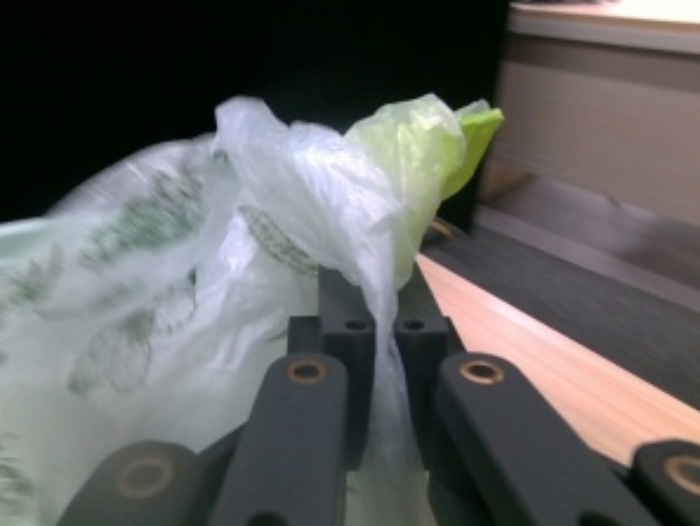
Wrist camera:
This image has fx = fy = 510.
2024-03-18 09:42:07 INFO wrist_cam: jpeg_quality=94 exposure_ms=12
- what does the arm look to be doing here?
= gripping a plastic bag
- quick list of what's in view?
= gripper, plastic bag, wooden surface, dark floor, pale panel
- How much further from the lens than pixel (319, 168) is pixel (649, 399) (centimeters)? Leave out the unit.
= 34
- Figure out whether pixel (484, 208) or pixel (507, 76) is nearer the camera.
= pixel (507, 76)
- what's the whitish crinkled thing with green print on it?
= a thin plastic bag
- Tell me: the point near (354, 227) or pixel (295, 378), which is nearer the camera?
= pixel (295, 378)
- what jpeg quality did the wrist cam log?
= The wrist cam logged a jpeg quality of 94.
